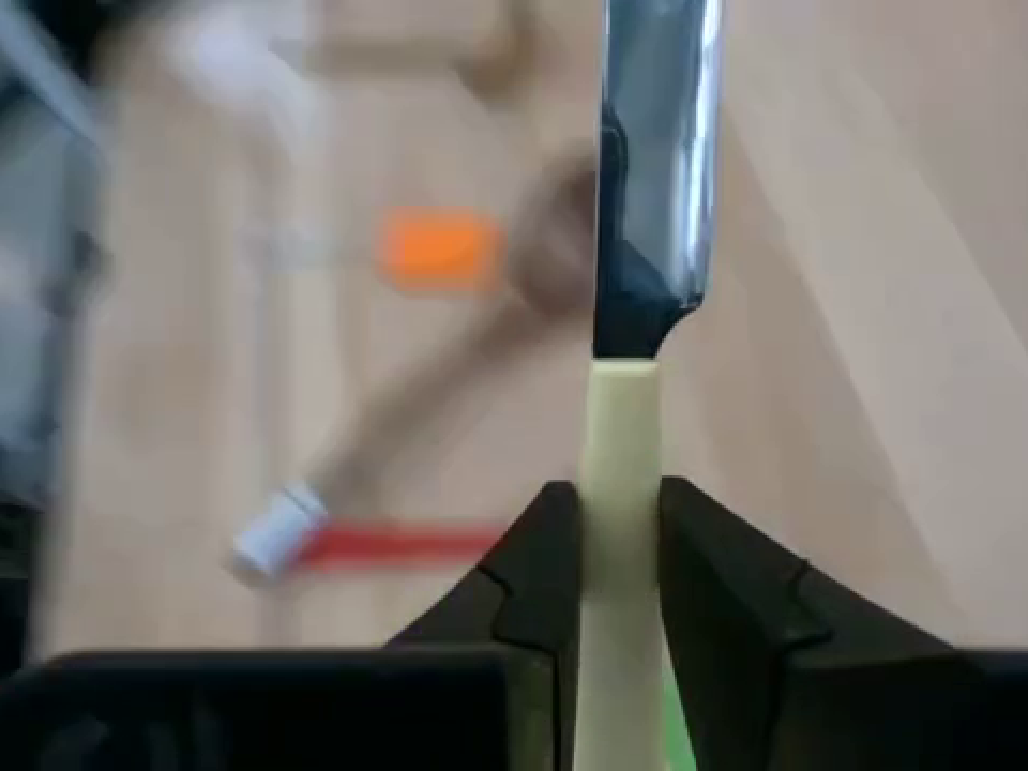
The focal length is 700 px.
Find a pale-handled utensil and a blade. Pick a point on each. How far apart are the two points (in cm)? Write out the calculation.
Pale-handled utensil: pixel (667, 213), depth ≈ 8.7 cm
Blade: pixel (643, 142), depth ≈ 8.5 cm
Gap across the image ≈ 0.9 cm
Depth gap = 8.7 − 8.5 = 0.2 cm
Straight-line distance = √(gap across the image² + depth gap²) = √(0.9² + 0.2²) = 0.9 cm
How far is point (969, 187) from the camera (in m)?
0.219
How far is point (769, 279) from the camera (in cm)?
24.1
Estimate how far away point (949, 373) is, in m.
0.204
